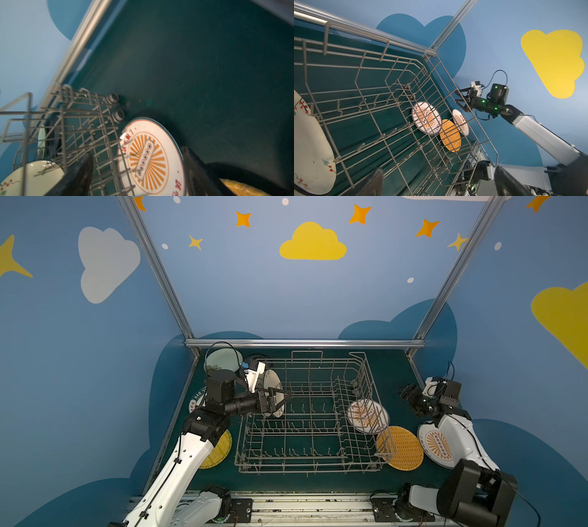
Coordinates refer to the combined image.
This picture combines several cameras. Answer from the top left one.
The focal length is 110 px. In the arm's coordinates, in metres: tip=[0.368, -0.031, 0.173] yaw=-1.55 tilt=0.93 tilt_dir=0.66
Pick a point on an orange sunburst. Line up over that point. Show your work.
Orange sunburst: pixel (148, 160)
Spot straight below the gripper: (185, 136)
Offset right in the image ≈ -0.075 m
Offset up in the image ≈ -0.049 m
Image right, in the arm's axes = (cos(yaw), sin(yaw)) = (cos(-1.55), sin(-1.55)) = (0.021, -1.000)
Image up, in the arm's axes = (-sin(yaw), cos(yaw)) = (1.000, 0.021)
Move = offset right · image right + offset up · image up = -0.075 · (0.021, -1.000) + (-0.049) · (1.000, 0.021) = (-0.051, 0.074) m
Target = tip + move = (0.368, -0.031) + (-0.051, 0.074) = (0.317, 0.043) m
Distance to move = √((-0.051)² + 0.074²) = 0.090 m
Lined up already (within 0.02 m)? 0.090 ≥ 0.02, so no
